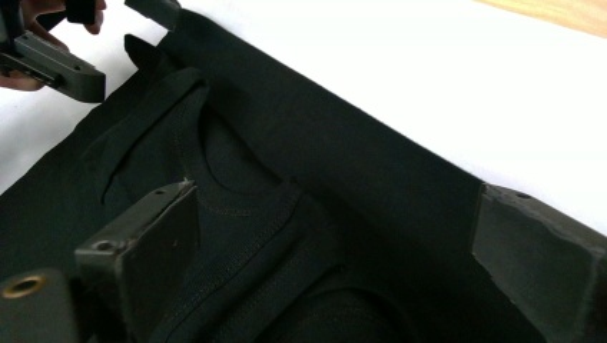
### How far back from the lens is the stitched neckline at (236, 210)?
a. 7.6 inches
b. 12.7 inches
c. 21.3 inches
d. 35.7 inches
a

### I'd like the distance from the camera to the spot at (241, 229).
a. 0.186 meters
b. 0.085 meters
a

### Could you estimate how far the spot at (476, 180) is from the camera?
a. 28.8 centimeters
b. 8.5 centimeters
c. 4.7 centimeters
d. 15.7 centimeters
d

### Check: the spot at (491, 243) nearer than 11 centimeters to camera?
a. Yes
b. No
a

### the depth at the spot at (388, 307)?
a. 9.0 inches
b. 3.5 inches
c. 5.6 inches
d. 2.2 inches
c

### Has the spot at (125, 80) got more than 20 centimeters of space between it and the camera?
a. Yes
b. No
a

